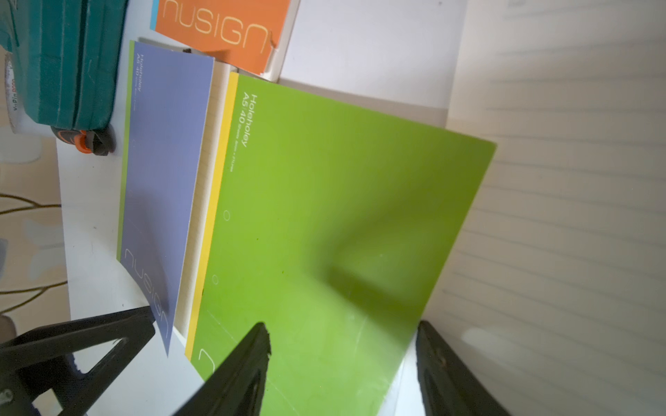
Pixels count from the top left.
### Which object has the larger distance to the gripper's fingertips, the purple notebook at 169,77 or the orange notebook at 241,31?
The purple notebook

### If the camera-carrying gripper advances 2.3 cm, do the fingertips travel past the point even with the green notebook at 348,187? Answer yes or no.
No

### To come in line with the gripper, should the lined page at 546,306 be moved right or left in this photo?
Left

